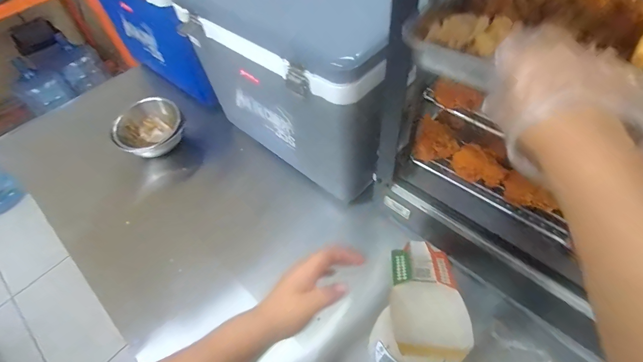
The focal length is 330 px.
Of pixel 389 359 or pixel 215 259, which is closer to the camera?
pixel 389 359

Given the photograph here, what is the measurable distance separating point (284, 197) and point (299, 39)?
0.568 metres

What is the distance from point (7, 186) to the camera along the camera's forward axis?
1967 millimetres

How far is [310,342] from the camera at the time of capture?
0.970m

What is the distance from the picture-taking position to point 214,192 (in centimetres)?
126.5

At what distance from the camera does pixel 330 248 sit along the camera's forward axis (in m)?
0.358

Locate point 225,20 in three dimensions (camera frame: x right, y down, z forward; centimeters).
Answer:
(-23.9, -39.8, 82.7)

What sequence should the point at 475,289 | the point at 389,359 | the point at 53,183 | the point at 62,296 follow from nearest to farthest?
the point at 389,359, the point at 475,289, the point at 53,183, the point at 62,296

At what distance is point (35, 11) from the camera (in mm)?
2107

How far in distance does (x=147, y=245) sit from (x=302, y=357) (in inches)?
30.13

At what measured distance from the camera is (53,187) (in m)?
1.182

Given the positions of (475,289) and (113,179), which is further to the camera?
(113,179)

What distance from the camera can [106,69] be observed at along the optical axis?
233.6 cm

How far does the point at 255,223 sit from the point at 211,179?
0.234 metres

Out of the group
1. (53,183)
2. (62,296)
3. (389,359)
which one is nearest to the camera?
(389,359)

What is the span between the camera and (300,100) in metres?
0.800

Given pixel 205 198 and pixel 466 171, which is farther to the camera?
pixel 205 198

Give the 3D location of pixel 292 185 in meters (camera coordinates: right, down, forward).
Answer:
(-0.105, 0.017, 1.217)

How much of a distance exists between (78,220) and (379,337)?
3.927 ft

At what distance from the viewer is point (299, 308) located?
1.118ft

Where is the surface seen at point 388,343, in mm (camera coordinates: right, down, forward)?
(114, 277, 566)

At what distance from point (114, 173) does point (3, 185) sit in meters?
1.340

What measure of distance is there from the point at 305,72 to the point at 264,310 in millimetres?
356
